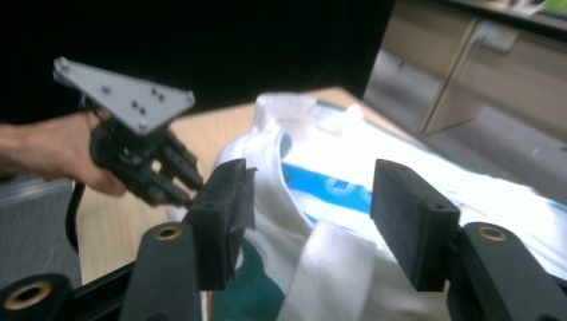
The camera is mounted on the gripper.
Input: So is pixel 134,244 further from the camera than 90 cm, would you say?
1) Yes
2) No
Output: 2) No
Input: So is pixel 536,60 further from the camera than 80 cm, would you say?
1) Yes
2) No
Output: 1) Yes
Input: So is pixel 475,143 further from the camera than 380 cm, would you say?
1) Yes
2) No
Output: 2) No
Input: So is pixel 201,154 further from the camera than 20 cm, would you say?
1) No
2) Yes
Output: 2) Yes
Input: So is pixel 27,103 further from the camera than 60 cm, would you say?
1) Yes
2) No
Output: 1) Yes
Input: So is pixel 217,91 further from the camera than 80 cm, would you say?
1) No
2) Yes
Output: 2) Yes
